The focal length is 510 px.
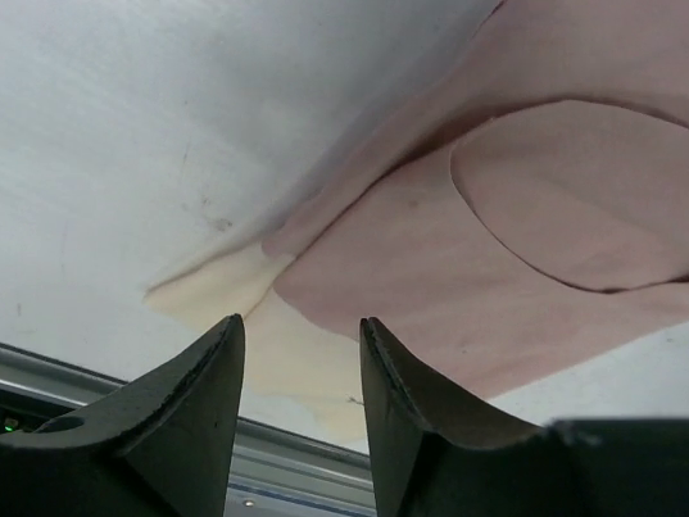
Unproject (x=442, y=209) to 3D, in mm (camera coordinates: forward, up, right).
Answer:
(195, 19, 37)

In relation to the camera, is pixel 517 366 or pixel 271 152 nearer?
pixel 271 152

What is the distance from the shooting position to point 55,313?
0.766 ft

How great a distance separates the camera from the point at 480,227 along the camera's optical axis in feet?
0.66

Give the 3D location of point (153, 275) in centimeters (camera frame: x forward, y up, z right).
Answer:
(21.6, -0.7, -8.4)

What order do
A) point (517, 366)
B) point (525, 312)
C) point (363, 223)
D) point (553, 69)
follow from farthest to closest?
1. point (517, 366)
2. point (525, 312)
3. point (363, 223)
4. point (553, 69)

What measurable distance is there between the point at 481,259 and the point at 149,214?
0.446 ft

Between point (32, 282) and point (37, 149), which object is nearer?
point (37, 149)

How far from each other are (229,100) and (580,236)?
5.74 inches

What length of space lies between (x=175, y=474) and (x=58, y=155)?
0.14 meters

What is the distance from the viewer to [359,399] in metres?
0.29

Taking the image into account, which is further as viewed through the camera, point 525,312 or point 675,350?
point 675,350

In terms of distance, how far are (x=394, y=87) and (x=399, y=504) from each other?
0.12 metres

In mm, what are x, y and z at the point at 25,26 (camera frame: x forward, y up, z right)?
(141, 67, -93)

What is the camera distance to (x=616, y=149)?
0.18 meters

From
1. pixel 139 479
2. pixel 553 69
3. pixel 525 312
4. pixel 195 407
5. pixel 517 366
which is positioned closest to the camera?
pixel 139 479

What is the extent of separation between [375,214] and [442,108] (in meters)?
0.05

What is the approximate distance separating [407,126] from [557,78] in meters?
0.05

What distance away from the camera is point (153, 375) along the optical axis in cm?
9.6

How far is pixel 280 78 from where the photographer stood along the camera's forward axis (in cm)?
15.5

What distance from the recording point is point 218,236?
201mm

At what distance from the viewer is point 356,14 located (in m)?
0.14

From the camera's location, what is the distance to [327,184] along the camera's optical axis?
0.605ft
